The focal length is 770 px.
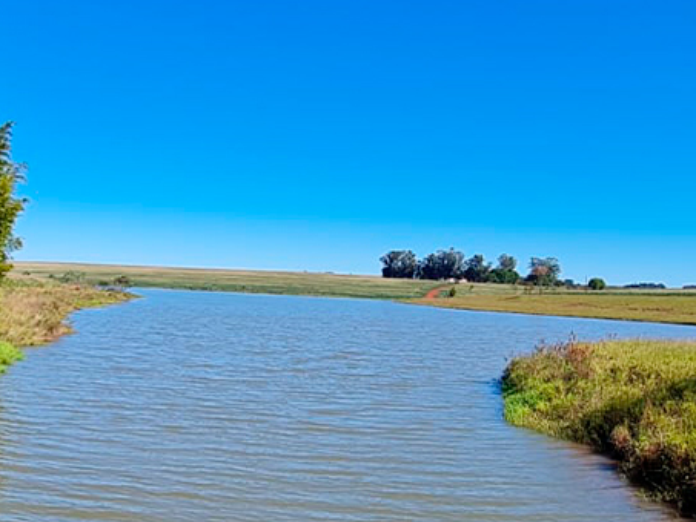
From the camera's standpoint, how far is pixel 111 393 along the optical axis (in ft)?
69.3

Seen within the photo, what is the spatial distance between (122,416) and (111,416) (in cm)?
25

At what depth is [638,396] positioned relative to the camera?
1812 centimetres

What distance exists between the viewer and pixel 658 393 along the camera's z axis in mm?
17886

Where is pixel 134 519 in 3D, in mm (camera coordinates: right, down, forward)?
(-3060, 3703, 10726)

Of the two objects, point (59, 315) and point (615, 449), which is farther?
point (59, 315)

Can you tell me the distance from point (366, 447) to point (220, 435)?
319 centimetres

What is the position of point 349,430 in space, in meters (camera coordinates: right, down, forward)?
(0.01, 3.98, 18.00)

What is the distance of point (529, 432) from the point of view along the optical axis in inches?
743

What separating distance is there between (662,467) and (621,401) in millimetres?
4605

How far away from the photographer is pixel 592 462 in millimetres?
15897

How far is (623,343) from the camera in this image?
29.5 m

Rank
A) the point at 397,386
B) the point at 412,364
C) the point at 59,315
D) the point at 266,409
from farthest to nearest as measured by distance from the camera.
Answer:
1. the point at 59,315
2. the point at 412,364
3. the point at 397,386
4. the point at 266,409

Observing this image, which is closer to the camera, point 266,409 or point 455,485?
point 455,485

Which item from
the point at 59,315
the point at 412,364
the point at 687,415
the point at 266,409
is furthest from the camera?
the point at 59,315

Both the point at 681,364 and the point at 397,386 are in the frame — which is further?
the point at 397,386

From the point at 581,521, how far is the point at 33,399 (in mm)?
14053

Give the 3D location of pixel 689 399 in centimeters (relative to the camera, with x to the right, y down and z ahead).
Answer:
(713, 293, 1674)

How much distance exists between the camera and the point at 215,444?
15711 millimetres

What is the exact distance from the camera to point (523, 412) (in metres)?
20.5

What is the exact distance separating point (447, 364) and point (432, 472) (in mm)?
18639

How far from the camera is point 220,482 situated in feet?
42.2

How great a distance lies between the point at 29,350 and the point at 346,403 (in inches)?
629
